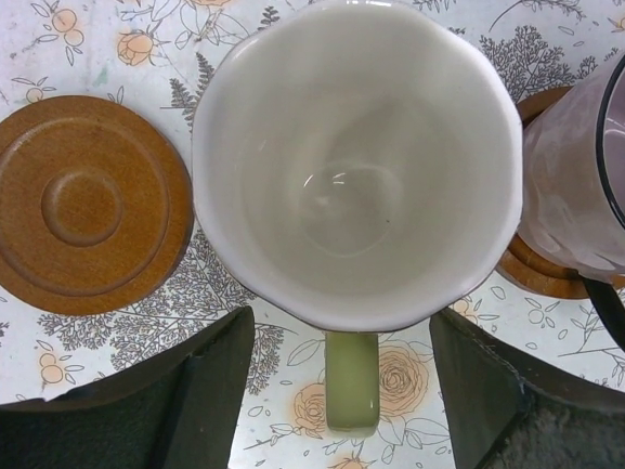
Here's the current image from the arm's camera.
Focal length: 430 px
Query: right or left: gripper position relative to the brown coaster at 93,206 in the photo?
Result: Right
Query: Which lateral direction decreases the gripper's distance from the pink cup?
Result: Right
